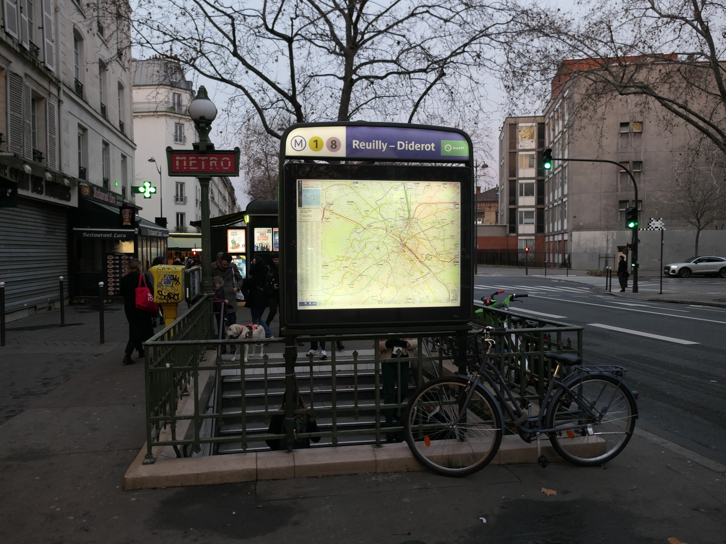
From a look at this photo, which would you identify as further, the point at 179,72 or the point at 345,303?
the point at 179,72

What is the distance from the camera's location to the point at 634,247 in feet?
83.2

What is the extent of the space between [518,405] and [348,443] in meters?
1.54

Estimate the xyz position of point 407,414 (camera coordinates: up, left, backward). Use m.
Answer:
(-1.08, -0.33, -4.43)

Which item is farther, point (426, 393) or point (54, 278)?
point (54, 278)

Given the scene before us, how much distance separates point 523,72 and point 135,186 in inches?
787

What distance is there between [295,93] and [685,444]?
1290 cm

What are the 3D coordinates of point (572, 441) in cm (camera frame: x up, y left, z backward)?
(-132, -162, -459)

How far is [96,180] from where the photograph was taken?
22.8 metres

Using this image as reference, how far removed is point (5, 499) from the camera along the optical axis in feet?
13.0

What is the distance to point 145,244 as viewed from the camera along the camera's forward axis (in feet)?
80.3

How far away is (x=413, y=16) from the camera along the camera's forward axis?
15.1 metres

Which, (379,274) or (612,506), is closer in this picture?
(612,506)

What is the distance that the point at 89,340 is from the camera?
1130 centimetres

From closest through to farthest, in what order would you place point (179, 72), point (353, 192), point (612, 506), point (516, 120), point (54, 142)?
point (612, 506), point (353, 192), point (179, 72), point (54, 142), point (516, 120)

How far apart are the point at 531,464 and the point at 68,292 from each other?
749 inches

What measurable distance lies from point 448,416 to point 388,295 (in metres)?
1.05

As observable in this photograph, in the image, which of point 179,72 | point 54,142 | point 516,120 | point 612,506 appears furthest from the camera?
point 516,120

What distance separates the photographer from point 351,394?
8.68m

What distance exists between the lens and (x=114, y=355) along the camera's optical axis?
963 centimetres

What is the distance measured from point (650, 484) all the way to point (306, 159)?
3.46 metres

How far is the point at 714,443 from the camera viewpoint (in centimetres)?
565

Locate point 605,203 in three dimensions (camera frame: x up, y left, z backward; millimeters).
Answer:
(5733, -20350, -49498)
